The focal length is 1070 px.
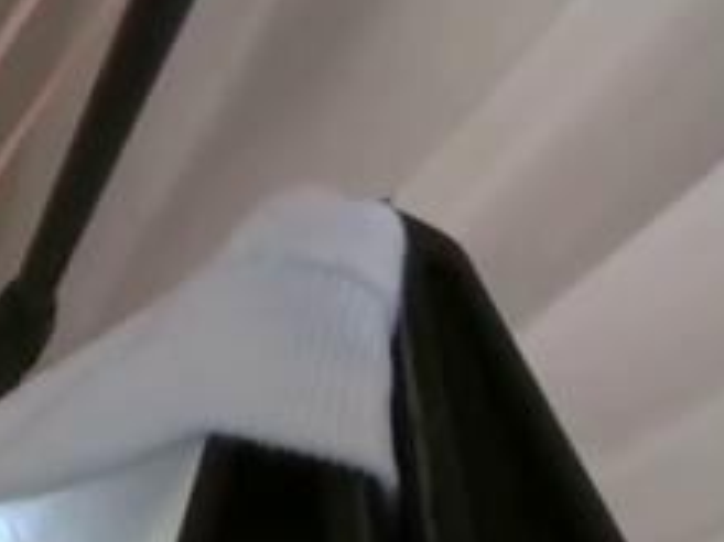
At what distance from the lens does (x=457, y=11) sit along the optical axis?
60.9cm

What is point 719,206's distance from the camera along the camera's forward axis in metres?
0.710

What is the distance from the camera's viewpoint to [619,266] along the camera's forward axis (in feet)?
2.534

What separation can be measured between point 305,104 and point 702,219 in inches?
10.66

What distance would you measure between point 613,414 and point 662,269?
218 millimetres

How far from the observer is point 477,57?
0.629 m

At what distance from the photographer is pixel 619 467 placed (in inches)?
40.82

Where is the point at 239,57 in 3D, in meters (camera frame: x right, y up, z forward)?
(-0.082, 0.143, 0.722)

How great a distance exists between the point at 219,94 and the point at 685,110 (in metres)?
0.308

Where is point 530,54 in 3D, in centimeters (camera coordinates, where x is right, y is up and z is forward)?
(9.4, 12.2, 61.8)

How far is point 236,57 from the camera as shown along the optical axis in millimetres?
722

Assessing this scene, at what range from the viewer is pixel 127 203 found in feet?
2.833

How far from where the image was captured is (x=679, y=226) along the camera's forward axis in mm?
728

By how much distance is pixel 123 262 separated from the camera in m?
0.941

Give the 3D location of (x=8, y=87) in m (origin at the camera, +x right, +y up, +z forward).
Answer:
(-0.238, 0.123, 0.709)
